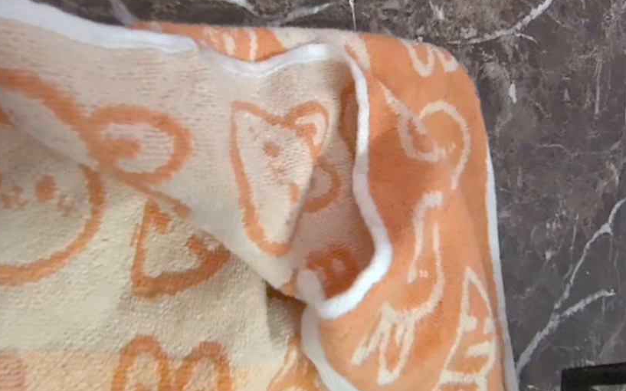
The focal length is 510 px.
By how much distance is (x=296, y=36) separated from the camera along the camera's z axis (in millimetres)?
197

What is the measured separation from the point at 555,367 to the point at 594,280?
0.250 ft

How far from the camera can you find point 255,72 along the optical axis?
0.173m

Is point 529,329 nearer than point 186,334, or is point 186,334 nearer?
point 186,334

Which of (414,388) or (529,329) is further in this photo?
(529,329)

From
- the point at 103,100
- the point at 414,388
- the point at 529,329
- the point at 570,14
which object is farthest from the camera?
the point at 570,14

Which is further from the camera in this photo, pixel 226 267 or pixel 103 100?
pixel 226 267

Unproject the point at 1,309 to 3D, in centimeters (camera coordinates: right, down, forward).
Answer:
(-8.9, 3.0, 14.5)

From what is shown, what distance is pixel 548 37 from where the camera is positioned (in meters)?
0.347

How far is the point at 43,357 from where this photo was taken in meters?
0.153

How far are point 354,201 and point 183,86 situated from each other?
74 millimetres

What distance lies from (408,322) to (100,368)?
11.2 cm

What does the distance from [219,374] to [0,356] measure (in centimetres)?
6.7

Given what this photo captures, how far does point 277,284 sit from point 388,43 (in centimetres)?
11.2

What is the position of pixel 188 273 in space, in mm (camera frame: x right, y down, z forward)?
(-43, 25, 176)

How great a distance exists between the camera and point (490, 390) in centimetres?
24.9

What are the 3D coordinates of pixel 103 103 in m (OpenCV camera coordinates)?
(-0.057, -0.024, 0.138)

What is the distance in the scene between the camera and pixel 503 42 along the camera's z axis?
31.2 cm

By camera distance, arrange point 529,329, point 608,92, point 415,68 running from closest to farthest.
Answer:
point 415,68 < point 529,329 < point 608,92

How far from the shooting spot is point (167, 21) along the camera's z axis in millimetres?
177

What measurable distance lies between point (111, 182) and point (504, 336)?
22.6 cm

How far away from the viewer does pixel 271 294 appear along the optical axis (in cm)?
19.3

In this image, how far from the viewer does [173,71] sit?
14.7 centimetres
